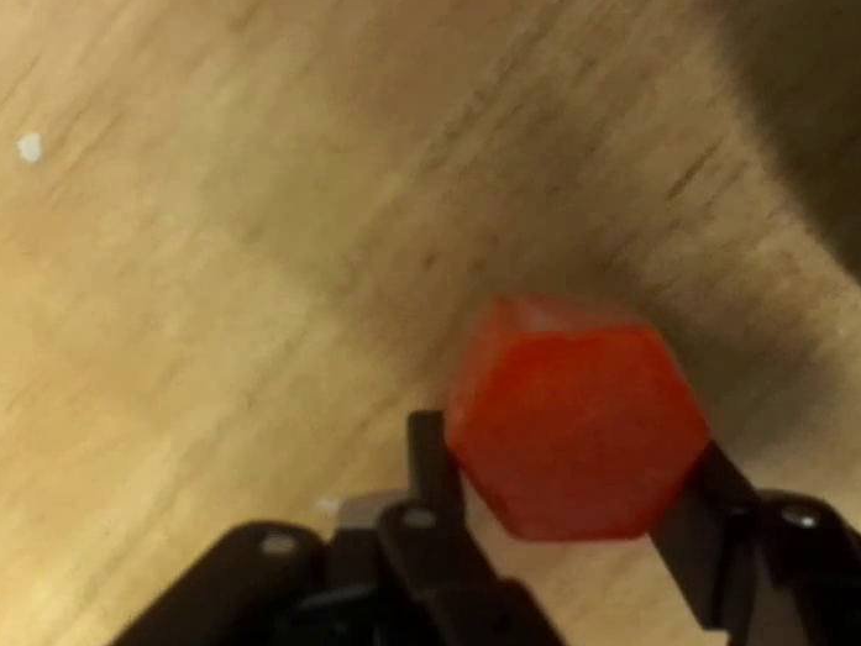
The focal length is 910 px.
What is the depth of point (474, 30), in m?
0.154
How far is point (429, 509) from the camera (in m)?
0.129
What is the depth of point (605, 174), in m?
0.161
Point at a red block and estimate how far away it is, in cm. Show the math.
Location: (581, 420)
Endpoints: (553, 541), (603, 312)
Size in pixels = √((603 - 553)² + (541 - 312)²) = 234 px
Actual size ≈ 3.9 cm
Depth = focal length · actual size / size in pixels = 910 · 3.9 / 234 = 15.2 cm
